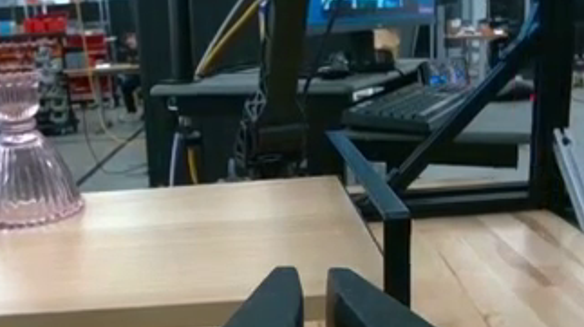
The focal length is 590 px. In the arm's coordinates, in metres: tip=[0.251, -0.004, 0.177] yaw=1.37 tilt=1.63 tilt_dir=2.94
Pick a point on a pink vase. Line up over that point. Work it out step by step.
Pink vase: pixel (28, 192)
Where the gripper would land: below the image
Offset right in the image ~ -0.162 m
Offset up in the image ~ 0.255 m
Image right, in the arm's axes = (cos(yaw), sin(yaw)) = (cos(1.37), sin(1.37)) = (0.199, 0.980)
Image up, in the arm's axes = (-sin(yaw), cos(yaw)) = (-0.980, 0.199)
Move = offset right * image right + offset up * image up = -0.162 * (0.199, 0.980) + 0.255 * (-0.980, 0.199) = (-0.282, -0.108) m
Goal = tip + move = (0.251, -0.004) + (-0.282, -0.108) = (-0.031, -0.112) m
Distance to move = sqrt((-0.282)**2 + (-0.108)**2) = 0.302 m
Already lined up (within 0.02 m)? 0.302 >= 0.02, so no
